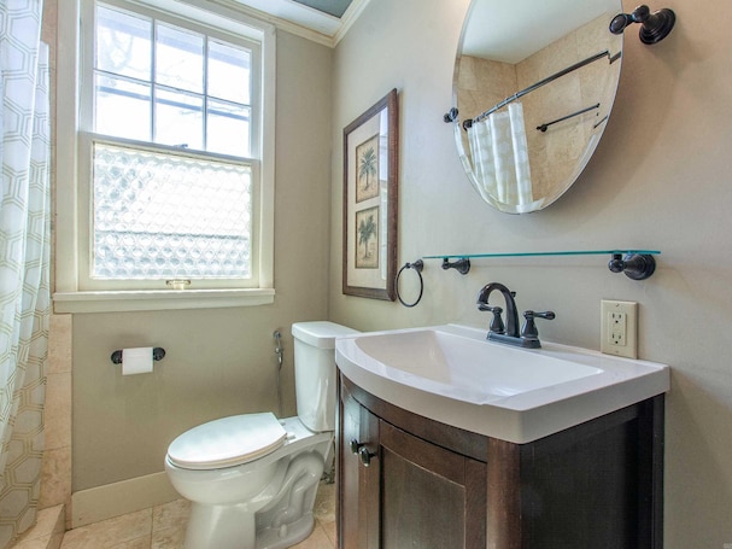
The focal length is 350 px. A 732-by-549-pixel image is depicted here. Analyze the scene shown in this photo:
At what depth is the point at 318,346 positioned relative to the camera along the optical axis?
143cm

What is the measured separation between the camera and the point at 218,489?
3.89 feet

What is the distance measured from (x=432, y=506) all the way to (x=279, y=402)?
57.5 inches

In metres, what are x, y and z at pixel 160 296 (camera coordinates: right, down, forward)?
(-0.95, 0.10, 1.61)

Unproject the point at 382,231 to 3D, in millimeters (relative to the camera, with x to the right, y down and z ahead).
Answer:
(74, -192, 1541)

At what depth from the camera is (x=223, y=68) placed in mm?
1849

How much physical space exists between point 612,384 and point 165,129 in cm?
200

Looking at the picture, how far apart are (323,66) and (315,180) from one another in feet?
2.22

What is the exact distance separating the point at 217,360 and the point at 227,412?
10.8 inches

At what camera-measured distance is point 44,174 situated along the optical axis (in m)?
1.33

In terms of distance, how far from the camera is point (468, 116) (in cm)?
112

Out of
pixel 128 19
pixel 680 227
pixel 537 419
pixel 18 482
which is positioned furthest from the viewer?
pixel 128 19

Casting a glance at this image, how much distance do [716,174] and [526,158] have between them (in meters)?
0.40

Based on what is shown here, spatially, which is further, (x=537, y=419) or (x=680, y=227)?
(x=680, y=227)

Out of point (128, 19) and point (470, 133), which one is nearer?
point (470, 133)

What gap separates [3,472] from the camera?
1.22m

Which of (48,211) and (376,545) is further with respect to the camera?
(48,211)

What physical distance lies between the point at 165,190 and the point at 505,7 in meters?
1.58

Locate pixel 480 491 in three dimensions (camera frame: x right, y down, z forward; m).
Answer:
(0.17, 0.33, 0.52)

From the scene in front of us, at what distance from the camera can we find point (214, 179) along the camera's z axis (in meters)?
1.80

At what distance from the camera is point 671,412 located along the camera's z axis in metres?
0.68

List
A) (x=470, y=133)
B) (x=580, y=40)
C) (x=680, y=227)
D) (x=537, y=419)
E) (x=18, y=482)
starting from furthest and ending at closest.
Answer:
(x=18, y=482) > (x=470, y=133) > (x=580, y=40) > (x=680, y=227) > (x=537, y=419)

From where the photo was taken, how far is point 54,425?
57.1 inches
